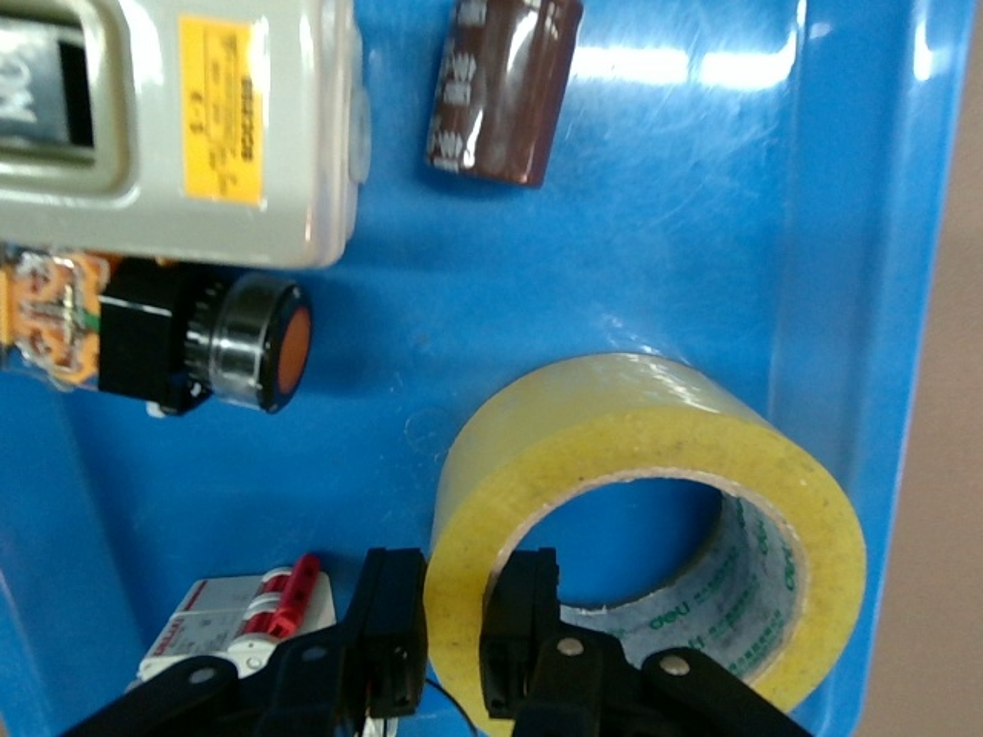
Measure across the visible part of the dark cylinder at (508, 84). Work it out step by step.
True size: about 2.9 cm
Endpoints: (440, 71), (563, 96)
Size in the image = sqrt((563 - 440)^2 + (96 - 71)^2) = 126 px
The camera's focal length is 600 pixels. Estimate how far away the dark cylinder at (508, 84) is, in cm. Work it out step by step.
Distance = focal length * true size / size in the image = 600 * 2.9 / 126 = 13.8 cm
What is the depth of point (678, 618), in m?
0.187
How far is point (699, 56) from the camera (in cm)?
15.4
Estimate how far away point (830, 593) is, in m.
0.142
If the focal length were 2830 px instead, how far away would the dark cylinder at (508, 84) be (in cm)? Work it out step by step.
Distance = focal length * true size / size in the image = 2830 * 2.9 / 126 = 65.1 cm
